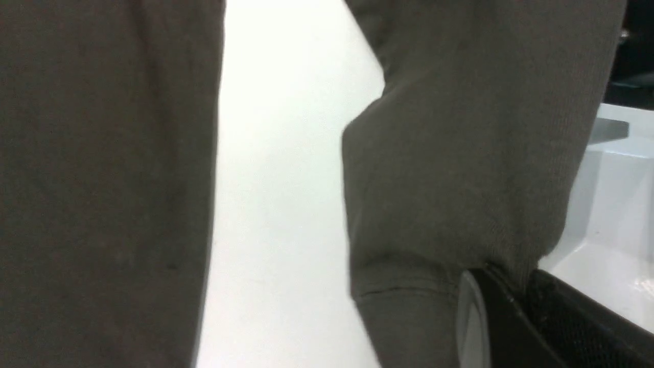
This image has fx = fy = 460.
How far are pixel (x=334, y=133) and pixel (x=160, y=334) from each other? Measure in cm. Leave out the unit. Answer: 15.4
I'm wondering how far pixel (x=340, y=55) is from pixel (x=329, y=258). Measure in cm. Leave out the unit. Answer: 11.7
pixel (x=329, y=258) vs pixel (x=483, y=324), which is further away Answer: pixel (x=329, y=258)
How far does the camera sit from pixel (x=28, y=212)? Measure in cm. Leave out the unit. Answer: 25.4
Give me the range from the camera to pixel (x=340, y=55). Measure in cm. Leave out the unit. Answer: 26.0
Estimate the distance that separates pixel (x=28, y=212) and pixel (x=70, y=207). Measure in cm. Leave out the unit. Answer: 2.2
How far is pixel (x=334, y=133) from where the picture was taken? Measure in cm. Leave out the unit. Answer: 26.5
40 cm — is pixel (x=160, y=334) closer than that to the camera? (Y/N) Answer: Y
